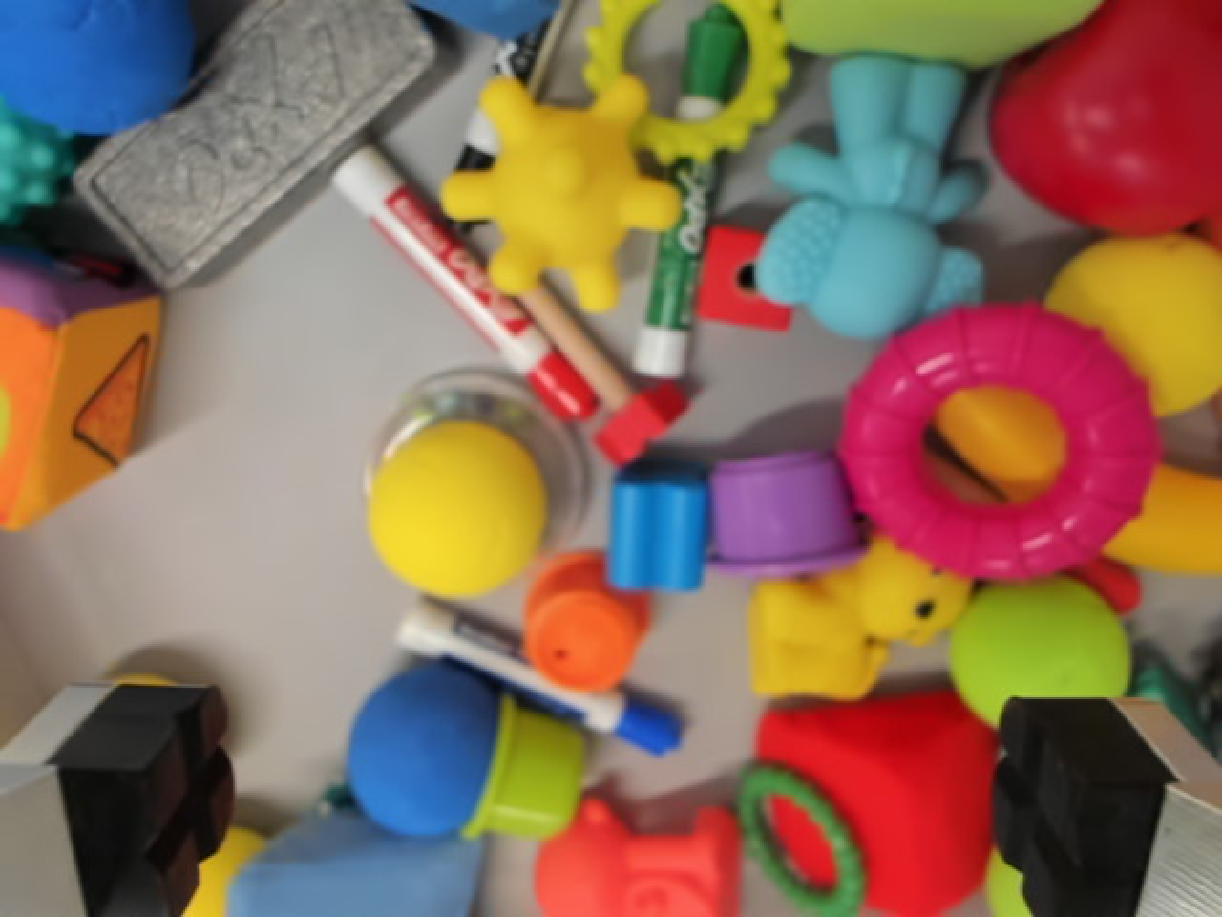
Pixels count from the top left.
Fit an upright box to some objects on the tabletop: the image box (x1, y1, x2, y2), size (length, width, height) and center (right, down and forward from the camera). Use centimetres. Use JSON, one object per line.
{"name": "purple toy cup", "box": [710, 451, 865, 579], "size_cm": [4.9, 3.8, 5.8], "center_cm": [5.9, 1.4, 34.6]}
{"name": "blue marker", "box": [397, 598, 682, 755], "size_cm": [12.0, 1.9, 2.2], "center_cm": [-2.6, 8.7, 39.1]}

